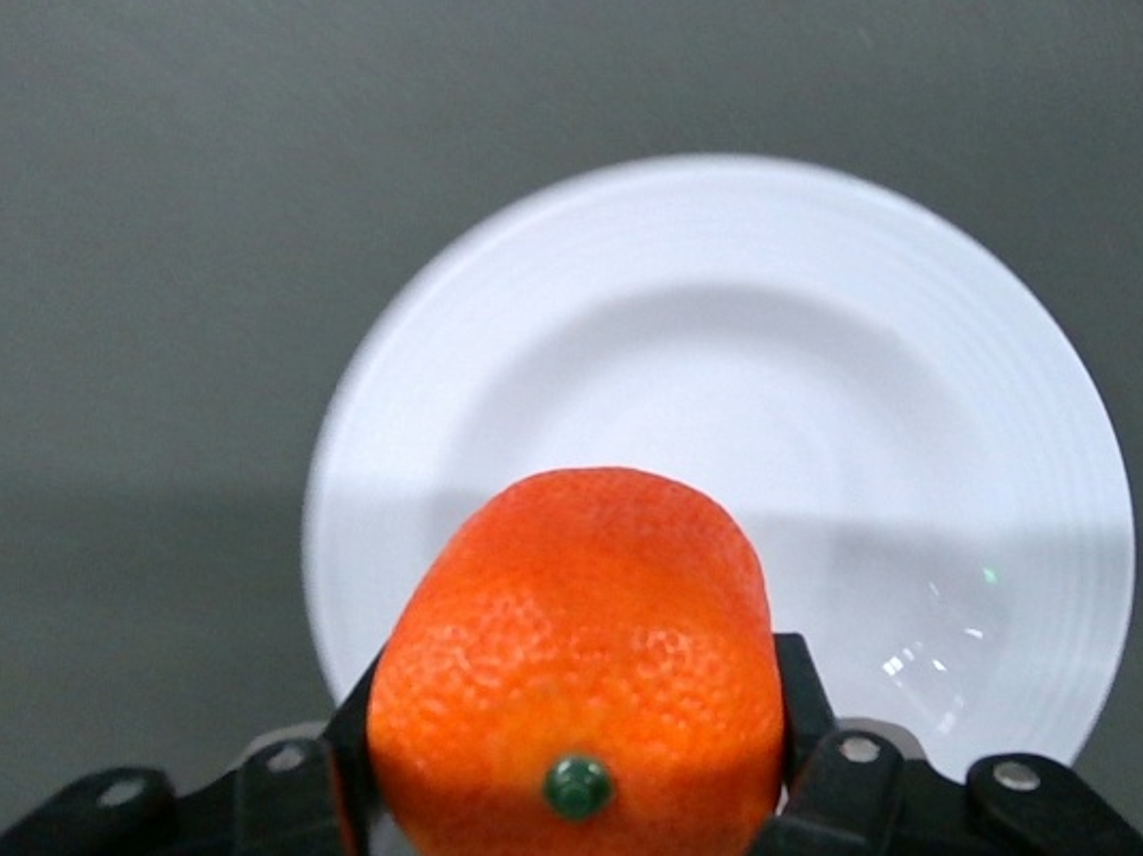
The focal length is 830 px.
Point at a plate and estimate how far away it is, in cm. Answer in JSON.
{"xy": [756, 330], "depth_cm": 23.0}
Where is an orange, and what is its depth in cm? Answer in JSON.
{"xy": [574, 707], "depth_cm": 10.7}
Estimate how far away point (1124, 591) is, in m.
0.226
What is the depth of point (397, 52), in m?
0.235
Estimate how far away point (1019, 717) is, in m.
0.236
